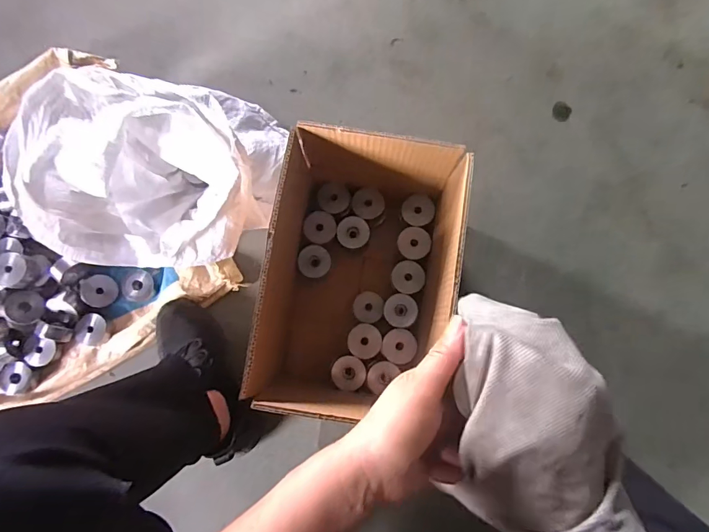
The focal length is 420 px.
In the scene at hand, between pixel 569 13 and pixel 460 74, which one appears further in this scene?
pixel 569 13

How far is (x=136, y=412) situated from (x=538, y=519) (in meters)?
0.386

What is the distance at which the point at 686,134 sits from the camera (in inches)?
28.84

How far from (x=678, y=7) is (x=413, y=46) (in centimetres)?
50.5

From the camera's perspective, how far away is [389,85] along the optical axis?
29.45 inches

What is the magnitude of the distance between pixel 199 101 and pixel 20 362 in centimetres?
50.3

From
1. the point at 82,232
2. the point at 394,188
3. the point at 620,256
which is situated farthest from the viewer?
the point at 620,256

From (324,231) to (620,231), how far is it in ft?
1.608

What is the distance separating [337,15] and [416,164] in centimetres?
43.4

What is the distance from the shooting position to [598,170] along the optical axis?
0.718m

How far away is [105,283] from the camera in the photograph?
65.6cm

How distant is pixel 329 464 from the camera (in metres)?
0.248

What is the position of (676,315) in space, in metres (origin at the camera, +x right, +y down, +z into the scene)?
(0.519, 0.080, 0.685)

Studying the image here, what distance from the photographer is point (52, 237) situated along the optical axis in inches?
20.61

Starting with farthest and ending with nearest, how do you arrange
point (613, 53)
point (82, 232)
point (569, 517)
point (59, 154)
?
point (613, 53), point (82, 232), point (59, 154), point (569, 517)

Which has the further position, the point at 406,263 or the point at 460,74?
the point at 460,74

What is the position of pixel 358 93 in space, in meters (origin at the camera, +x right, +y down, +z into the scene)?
(0.007, -0.304, 0.748)

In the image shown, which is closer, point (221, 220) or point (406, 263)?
point (221, 220)

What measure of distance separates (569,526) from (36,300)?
0.708 m

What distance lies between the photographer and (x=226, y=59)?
2.425 ft

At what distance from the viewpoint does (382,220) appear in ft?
2.186

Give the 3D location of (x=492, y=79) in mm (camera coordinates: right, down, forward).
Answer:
(239, -323, 736)

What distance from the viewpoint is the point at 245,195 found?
0.514 meters
